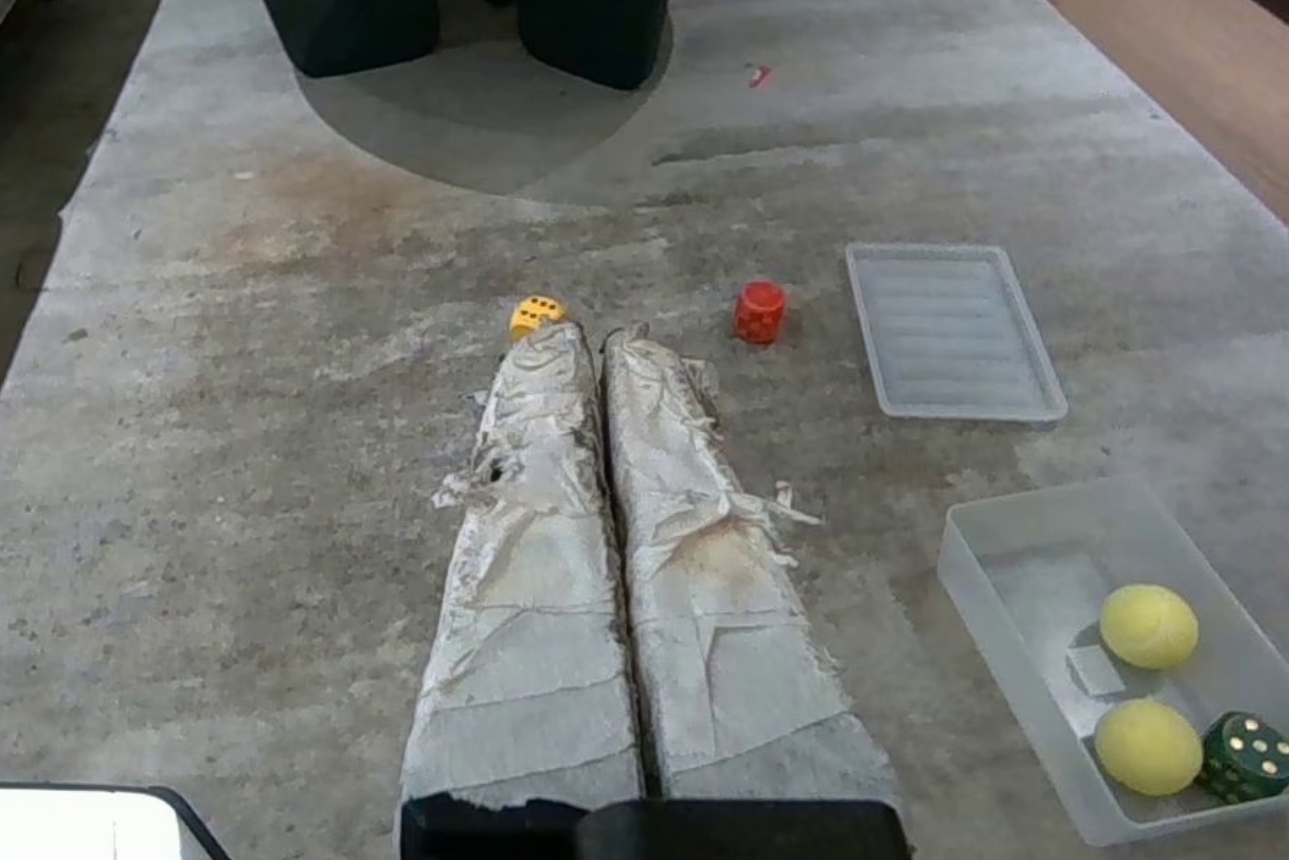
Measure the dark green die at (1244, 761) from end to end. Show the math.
Real span ≈ 6.2 cm
Endpoints: (1218, 797), (1271, 726)
Apparent span = √((1271 - 1218)² + (797 - 726)²) = 89 px
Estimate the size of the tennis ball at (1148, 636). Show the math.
Real span ≈ 6.6 cm
Endpoints: (1148, 584), (1148, 669)
Apparent span = 669 - 584 = 85 px
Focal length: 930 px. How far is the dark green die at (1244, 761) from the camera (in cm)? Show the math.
Depth = focal length · real span / apparent span = 930 · 6.2 / 89 = 64.8 cm
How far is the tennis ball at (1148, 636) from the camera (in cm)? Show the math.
Depth = focal length · real span / apparent span = 930 · 6.6 / 85 = 72.2 cm
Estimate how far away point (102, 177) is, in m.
1.312
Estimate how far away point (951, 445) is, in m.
0.906
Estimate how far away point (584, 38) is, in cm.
136.1
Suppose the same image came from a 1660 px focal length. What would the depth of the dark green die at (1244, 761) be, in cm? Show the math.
Depth = focal length · real span / apparent span = 1660 · 6.2 / 89 = 115.6 cm
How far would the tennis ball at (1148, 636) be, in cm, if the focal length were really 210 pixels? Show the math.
Depth = focal length · real span / apparent span = 210 · 6.6 / 85 = 16.3 cm
